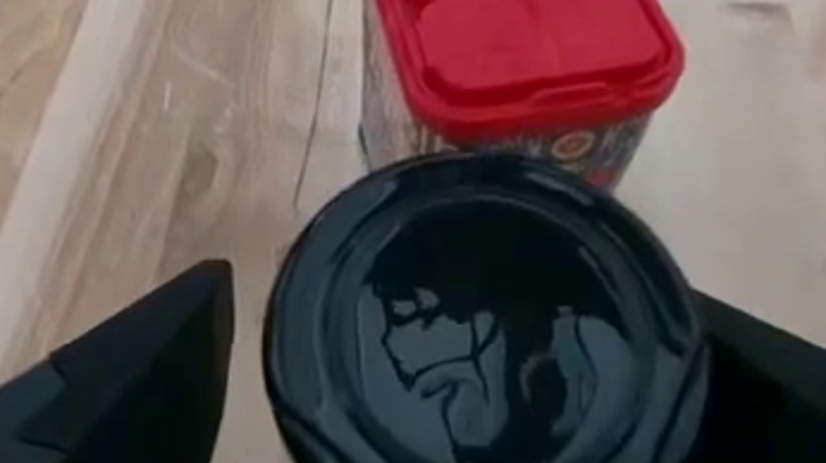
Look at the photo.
From the fingertips, the distance to the black cap comes to 4 cm.
